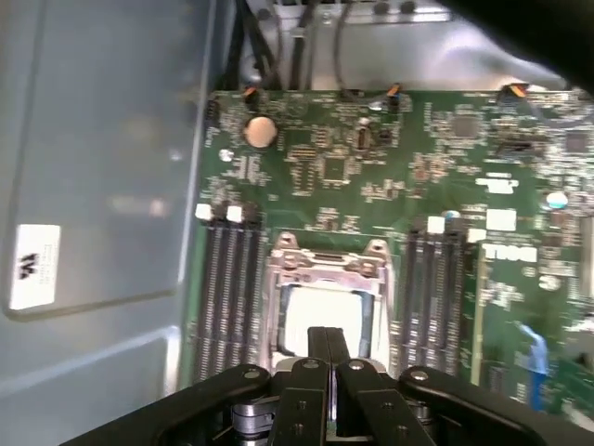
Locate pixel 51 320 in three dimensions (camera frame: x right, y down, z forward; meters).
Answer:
(-0.096, 0.036, 0.141)

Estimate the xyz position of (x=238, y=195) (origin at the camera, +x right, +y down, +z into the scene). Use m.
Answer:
(-0.038, -0.020, 0.236)

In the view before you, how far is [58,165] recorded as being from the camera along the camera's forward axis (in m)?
0.139

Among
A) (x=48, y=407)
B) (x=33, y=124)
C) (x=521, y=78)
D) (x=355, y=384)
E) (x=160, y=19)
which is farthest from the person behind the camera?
(x=521, y=78)

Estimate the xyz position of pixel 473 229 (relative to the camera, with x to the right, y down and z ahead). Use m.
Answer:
(0.094, 0.001, 0.194)

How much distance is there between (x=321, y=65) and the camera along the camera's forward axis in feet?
0.807

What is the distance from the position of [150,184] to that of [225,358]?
11.5 centimetres

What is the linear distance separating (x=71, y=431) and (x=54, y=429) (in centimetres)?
1.2

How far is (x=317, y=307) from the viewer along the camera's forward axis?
0.213 metres

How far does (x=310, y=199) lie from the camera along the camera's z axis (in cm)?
22.7

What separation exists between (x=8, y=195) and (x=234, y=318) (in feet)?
0.457

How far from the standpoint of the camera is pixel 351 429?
0.099 meters

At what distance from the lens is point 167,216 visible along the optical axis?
21.5 centimetres

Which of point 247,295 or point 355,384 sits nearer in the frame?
point 355,384

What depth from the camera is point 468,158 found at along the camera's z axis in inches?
8.28

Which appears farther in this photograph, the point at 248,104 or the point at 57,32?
the point at 248,104

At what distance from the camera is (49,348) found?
0.142m

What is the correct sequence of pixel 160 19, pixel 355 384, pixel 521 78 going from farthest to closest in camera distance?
1. pixel 521 78
2. pixel 160 19
3. pixel 355 384

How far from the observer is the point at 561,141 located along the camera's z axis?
201 millimetres

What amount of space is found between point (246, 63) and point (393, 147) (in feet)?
0.399

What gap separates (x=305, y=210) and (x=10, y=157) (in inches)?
5.78

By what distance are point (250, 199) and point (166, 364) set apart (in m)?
0.117
